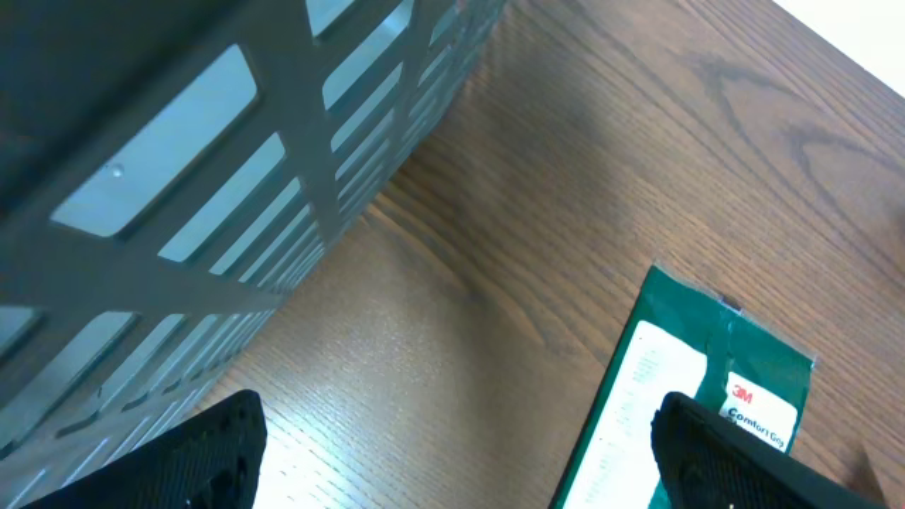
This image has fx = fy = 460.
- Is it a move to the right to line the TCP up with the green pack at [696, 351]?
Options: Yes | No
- Yes
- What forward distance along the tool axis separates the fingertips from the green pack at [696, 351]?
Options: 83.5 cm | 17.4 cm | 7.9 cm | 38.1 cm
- 17.4 cm
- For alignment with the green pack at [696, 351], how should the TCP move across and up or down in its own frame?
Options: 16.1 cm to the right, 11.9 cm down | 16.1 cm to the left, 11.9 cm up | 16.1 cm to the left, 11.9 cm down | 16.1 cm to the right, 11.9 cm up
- 16.1 cm to the right, 11.9 cm down
